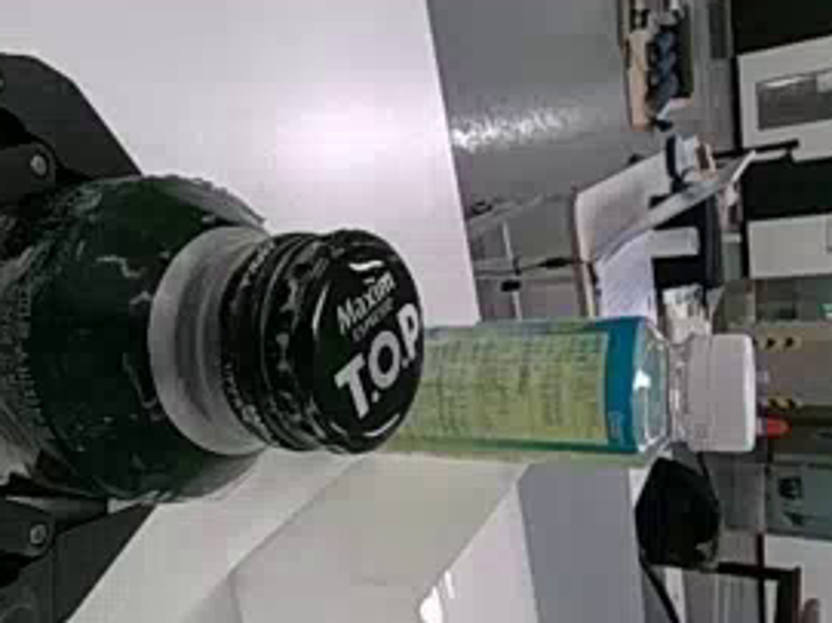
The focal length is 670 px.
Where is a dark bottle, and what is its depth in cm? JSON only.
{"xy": [158, 290], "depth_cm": 11.3}
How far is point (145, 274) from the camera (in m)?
0.114
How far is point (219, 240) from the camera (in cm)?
11.8
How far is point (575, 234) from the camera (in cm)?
100.4
